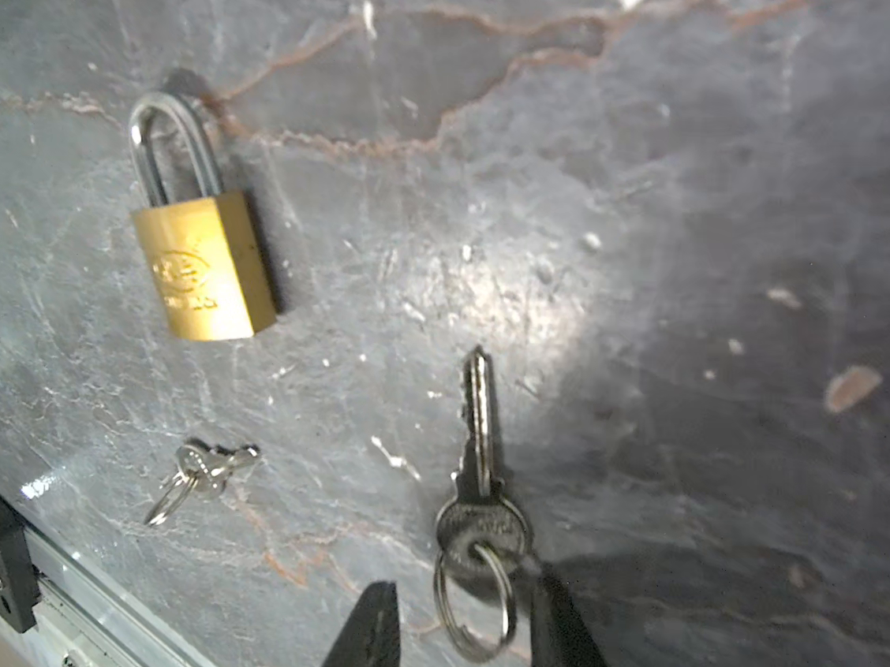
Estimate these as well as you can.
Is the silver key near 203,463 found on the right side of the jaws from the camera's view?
no
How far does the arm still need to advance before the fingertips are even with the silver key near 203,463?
Approximately 4.3 centimeters.
